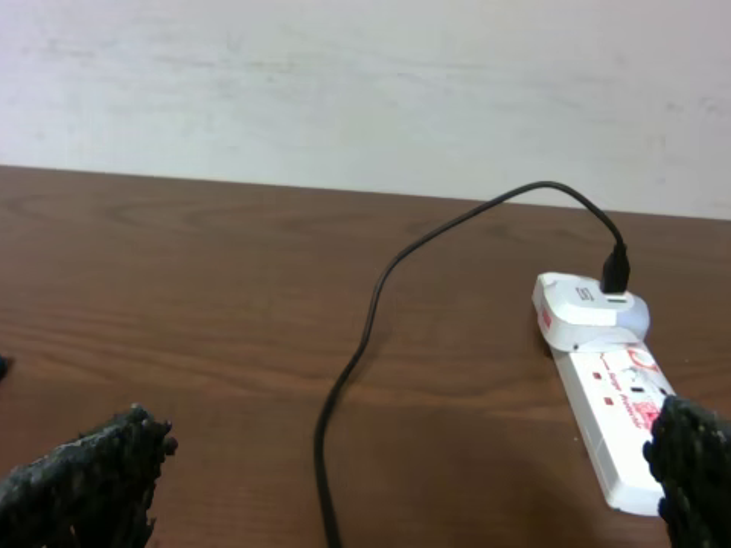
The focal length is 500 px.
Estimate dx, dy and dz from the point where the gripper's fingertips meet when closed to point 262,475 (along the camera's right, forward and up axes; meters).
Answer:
(-0.062, 0.183, -0.078)

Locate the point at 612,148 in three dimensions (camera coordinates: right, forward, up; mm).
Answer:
(294, 568, 149)

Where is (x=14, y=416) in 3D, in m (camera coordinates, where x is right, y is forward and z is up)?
(-0.215, 0.314, -0.088)

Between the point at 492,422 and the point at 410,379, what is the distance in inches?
2.47

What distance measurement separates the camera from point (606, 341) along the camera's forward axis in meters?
0.33

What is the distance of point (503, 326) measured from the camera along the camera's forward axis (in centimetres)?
39.3

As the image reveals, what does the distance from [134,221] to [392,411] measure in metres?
0.37

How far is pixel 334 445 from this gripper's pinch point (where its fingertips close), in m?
0.21

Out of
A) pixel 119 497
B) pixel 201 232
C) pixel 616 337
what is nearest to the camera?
pixel 119 497

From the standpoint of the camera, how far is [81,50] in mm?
568

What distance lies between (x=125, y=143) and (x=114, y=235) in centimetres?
17.0

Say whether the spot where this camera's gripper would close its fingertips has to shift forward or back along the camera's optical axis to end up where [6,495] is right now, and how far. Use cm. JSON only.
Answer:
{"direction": "back", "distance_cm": 2.7}

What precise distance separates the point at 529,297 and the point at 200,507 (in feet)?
0.99

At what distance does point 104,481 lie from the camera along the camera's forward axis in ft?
0.27

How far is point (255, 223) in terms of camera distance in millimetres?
542

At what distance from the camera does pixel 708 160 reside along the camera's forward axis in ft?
1.85

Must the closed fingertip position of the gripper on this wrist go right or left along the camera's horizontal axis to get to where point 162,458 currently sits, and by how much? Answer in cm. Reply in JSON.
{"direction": "left", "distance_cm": 4.6}

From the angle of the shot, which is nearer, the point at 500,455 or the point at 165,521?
the point at 165,521

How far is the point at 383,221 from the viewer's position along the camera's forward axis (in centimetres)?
55.3

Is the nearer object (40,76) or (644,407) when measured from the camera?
(644,407)

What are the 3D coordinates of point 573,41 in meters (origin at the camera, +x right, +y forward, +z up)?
(0.223, 0.513, 0.249)

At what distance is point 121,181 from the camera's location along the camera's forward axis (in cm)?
63.0

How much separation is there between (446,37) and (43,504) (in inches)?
21.74

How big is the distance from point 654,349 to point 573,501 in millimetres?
171

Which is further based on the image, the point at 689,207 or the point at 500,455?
the point at 689,207

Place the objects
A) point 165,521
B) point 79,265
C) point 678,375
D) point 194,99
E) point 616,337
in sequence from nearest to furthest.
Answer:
1. point 165,521
2. point 616,337
3. point 678,375
4. point 79,265
5. point 194,99

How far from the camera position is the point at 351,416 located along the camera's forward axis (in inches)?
12.42
